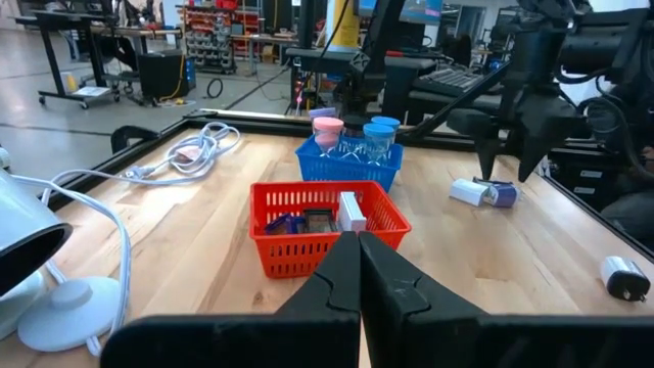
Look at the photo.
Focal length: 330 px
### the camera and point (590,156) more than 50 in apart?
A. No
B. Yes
A. No

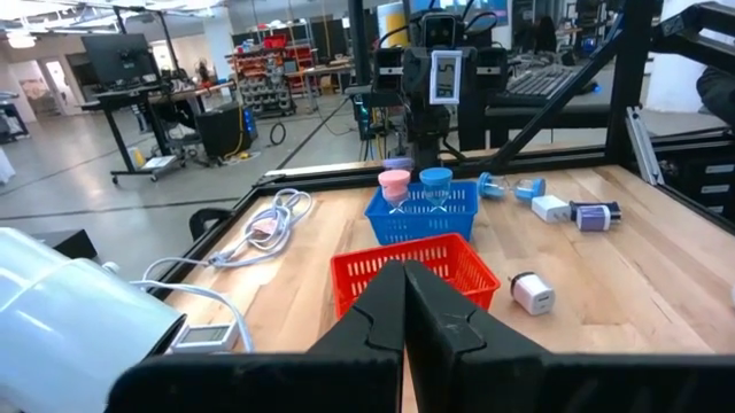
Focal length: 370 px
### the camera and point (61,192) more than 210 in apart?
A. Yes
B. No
B. No

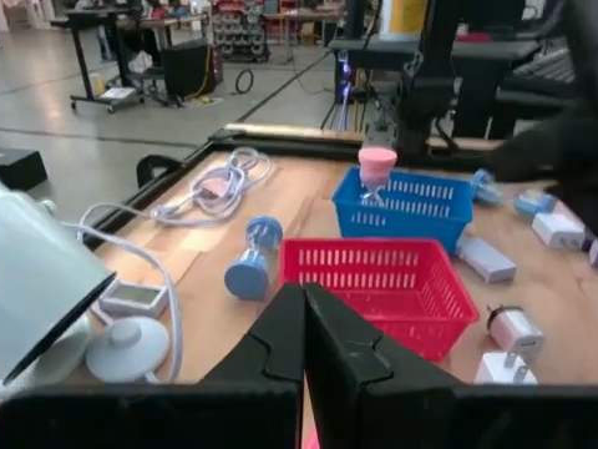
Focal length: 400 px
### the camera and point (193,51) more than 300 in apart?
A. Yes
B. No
B. No

